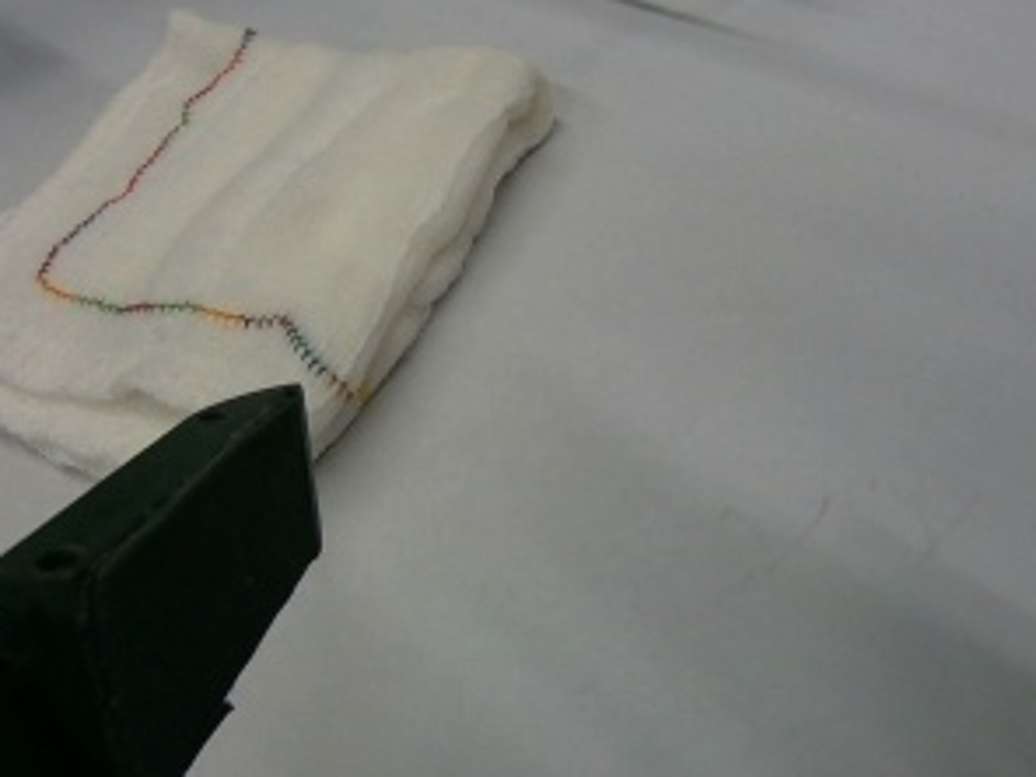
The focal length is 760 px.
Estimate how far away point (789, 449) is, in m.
0.142
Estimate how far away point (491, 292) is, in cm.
18.0
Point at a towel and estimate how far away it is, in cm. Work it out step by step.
Location: (225, 260)
Endpoints: (35, 450), (427, 49)
Size in pixels = √((427 - 35)² + (450 - 49)²) = 561 px
Real size ≈ 13.9 cm
Depth = focal length × real size / size in pixels = 760 × 13.9 / 561 = 18.8 cm
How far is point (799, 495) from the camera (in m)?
0.137
